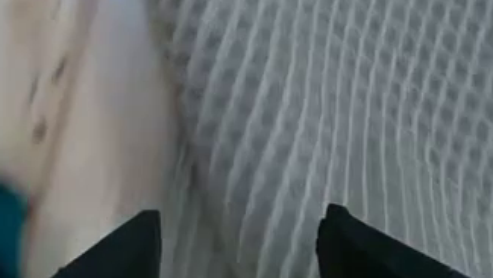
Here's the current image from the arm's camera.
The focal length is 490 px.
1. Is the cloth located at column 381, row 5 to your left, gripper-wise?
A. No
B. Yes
A
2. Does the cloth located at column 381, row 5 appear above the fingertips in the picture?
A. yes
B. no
A
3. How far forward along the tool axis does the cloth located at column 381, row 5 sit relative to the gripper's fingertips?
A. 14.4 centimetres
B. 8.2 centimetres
B
